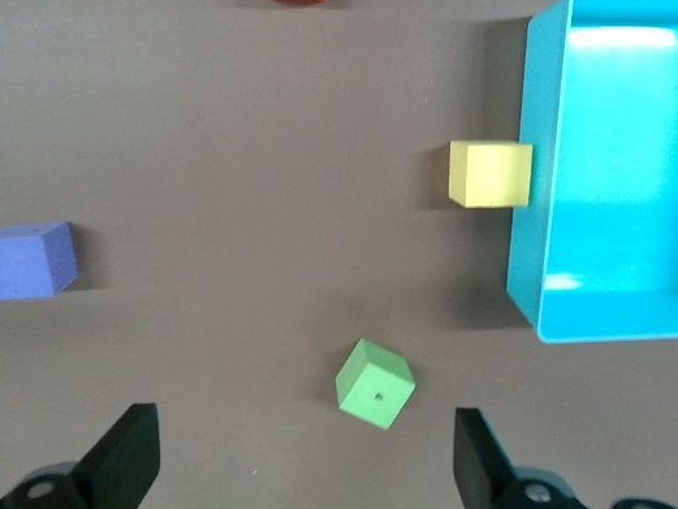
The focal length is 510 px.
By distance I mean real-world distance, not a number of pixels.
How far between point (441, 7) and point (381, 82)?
9.2 centimetres

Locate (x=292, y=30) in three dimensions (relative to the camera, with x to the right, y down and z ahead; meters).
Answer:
(-0.045, -0.217, 0.479)

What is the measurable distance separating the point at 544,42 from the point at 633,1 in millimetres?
80

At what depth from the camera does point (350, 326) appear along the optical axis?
1.882ft

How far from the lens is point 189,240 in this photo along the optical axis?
1.744 ft

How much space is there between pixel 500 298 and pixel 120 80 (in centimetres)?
46.4

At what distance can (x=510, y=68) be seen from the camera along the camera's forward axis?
50.4 cm

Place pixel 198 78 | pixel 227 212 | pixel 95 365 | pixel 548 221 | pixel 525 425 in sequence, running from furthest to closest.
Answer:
pixel 525 425, pixel 95 365, pixel 227 212, pixel 198 78, pixel 548 221

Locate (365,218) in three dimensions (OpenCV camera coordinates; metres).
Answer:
(0.028, -0.039, 0.539)

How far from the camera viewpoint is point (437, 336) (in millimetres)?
585

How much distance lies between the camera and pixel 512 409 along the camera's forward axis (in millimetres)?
621

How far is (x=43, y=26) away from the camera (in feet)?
1.514

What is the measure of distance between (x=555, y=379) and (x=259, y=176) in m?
0.427

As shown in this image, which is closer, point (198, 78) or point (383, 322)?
point (198, 78)

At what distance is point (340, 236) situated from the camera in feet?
1.780

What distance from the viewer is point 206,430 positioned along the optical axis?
598 mm

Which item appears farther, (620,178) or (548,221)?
(620,178)

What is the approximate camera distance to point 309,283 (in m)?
0.555

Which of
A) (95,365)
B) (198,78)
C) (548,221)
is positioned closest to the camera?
(548,221)

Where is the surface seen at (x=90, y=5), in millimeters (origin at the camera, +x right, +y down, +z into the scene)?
(-232, -232, 459)

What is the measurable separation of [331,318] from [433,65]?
290 mm

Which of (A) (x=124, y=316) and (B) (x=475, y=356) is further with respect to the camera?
(B) (x=475, y=356)

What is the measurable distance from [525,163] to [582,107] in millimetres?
113
